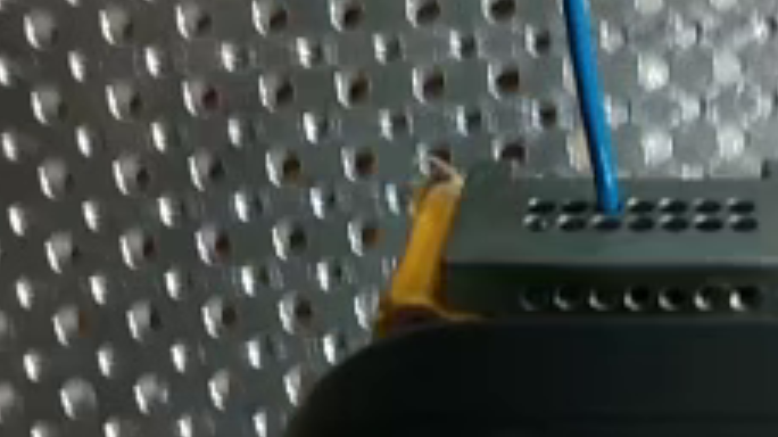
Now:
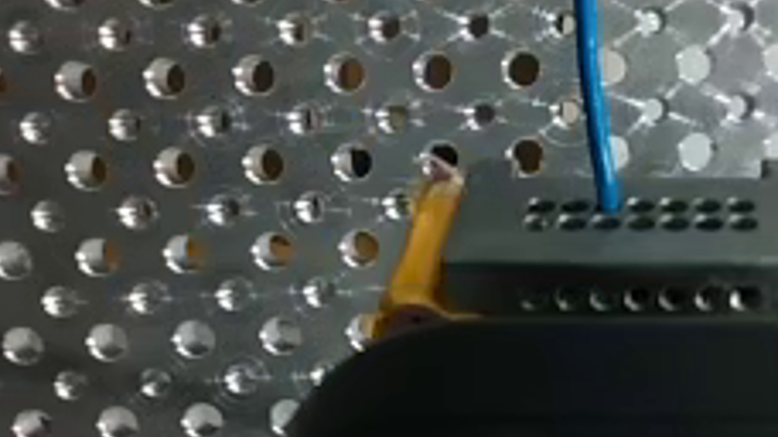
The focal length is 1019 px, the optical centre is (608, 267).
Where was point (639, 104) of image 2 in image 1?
hidden
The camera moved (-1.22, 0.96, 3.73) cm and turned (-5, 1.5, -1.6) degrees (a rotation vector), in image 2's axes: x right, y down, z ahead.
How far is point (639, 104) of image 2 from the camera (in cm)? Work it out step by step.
Same point in image 1: hidden, so can't triangulate
Depth by eye ≈ 23.7 cm
